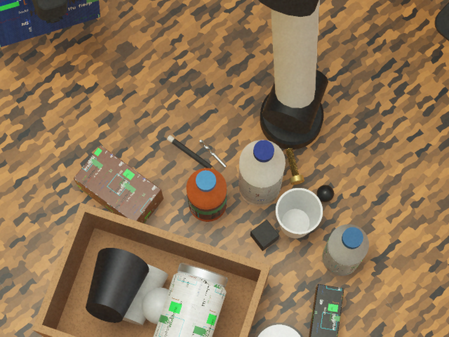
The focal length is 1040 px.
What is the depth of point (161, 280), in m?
1.596
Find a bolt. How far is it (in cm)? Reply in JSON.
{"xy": [294, 168], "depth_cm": 168.7}
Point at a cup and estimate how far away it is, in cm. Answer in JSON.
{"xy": [115, 283], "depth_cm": 149.3}
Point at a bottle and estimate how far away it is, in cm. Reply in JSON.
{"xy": [345, 249], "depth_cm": 152.6}
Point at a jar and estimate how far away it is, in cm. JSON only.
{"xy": [192, 303], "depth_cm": 147.9}
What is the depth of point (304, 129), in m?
1.604
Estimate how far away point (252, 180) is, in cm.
154.4
